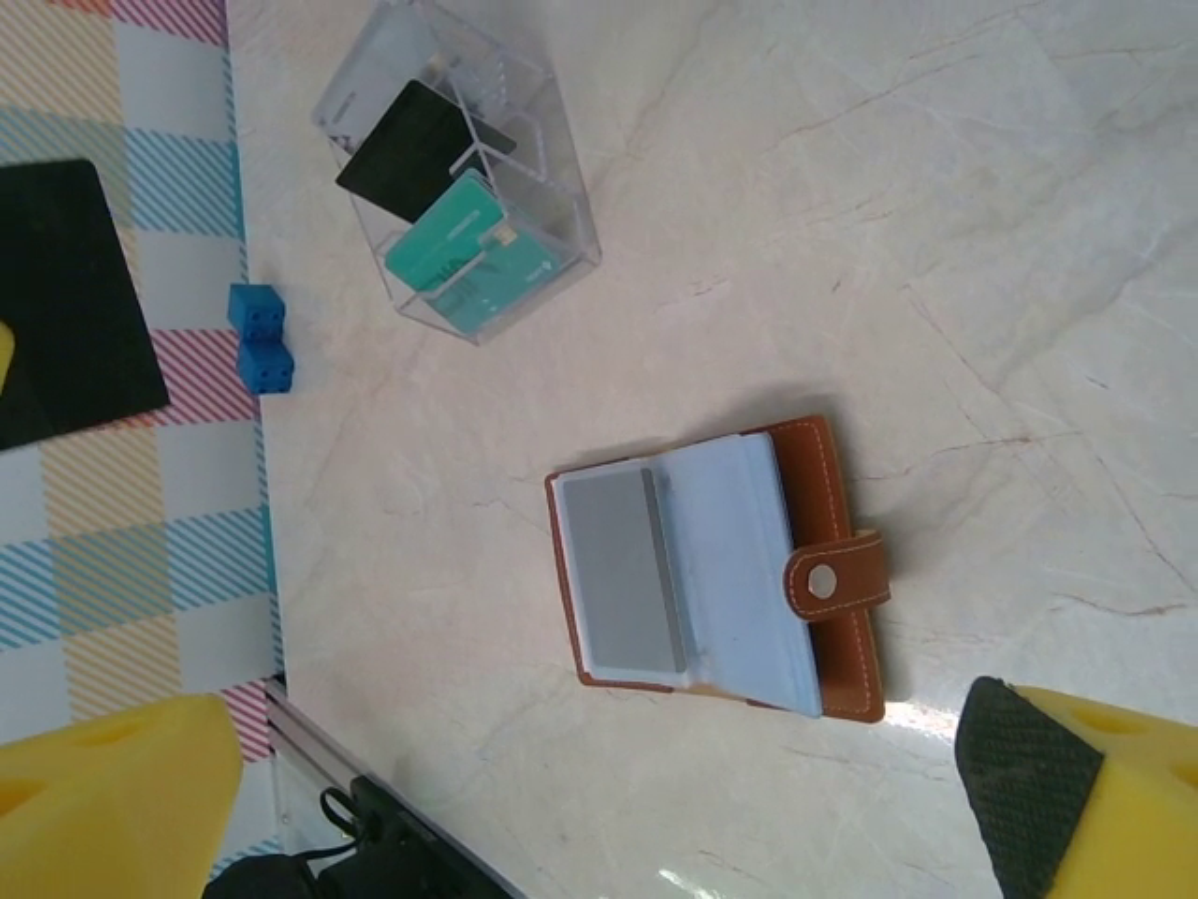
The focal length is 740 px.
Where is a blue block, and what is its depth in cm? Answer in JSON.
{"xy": [255, 308], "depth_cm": 58.4}
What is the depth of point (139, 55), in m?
0.640
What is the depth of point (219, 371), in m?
0.697
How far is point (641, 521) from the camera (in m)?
0.307
